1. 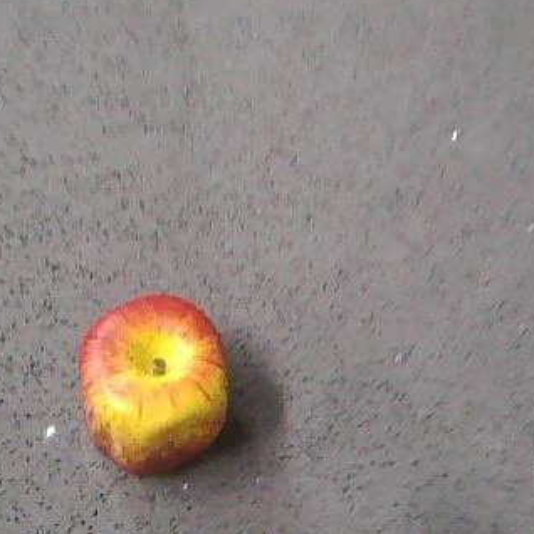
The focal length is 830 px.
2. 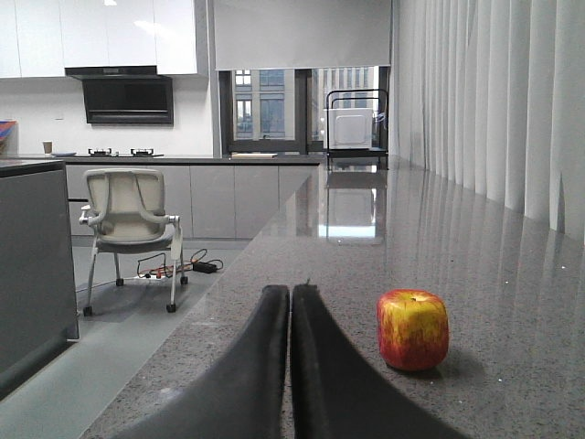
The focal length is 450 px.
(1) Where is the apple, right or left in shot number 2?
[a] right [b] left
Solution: [a]
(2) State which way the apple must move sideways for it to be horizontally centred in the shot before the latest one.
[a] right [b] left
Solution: [a]
